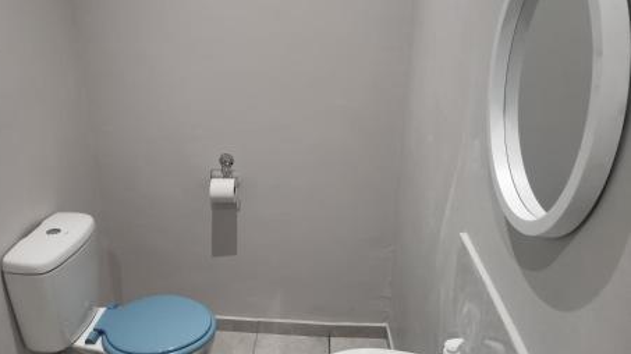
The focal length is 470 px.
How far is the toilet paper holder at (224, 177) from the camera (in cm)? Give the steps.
Opposite edges: (222, 152), (225, 205)
Physical size ≈ 22.9 cm
Size in pixels = √((225 − 222)² + (205 − 152)²) = 53 px
Distance = focal length × physical size ÷ size in pixels = 470 × 22.9 ÷ 53 = 203.1 cm
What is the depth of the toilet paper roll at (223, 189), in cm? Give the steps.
Opposite edges: (208, 191), (237, 191)
Physical size ≈ 11.9 cm
Size in pixels = 237 − 208 = 29 px
Distance = focal length × physical size ÷ size in pixels = 470 × 11.9 ÷ 29 = 192.9 cm
